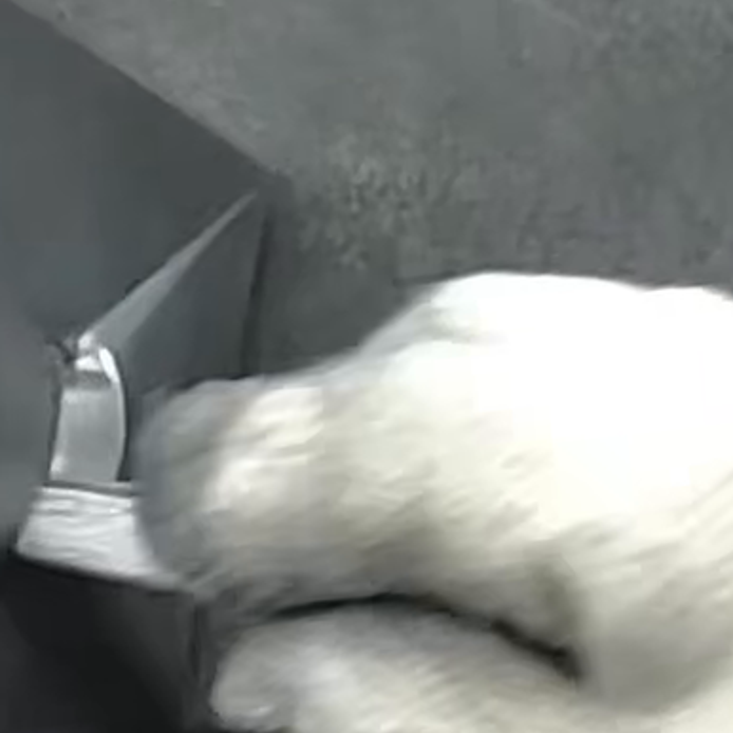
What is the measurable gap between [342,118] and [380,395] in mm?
141

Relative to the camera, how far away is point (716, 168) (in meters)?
0.295

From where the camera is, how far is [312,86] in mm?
306

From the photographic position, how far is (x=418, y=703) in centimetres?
18.6

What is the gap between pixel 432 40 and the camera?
304 millimetres

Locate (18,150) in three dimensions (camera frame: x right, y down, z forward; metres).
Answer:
(-0.049, -0.031, 0.210)

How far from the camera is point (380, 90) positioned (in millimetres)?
304

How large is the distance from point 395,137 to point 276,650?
0.138 meters

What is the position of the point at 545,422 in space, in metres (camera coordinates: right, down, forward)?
(0.020, 0.006, 0.162)

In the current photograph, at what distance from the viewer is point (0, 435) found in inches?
8.46

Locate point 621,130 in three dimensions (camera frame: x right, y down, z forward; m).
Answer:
(0.053, -0.049, 0.298)

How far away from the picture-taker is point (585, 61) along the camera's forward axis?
0.299 metres

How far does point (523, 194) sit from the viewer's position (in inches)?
11.77

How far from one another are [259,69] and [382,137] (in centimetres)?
3.0

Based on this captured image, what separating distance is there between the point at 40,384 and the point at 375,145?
10.7cm

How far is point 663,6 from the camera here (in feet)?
0.985
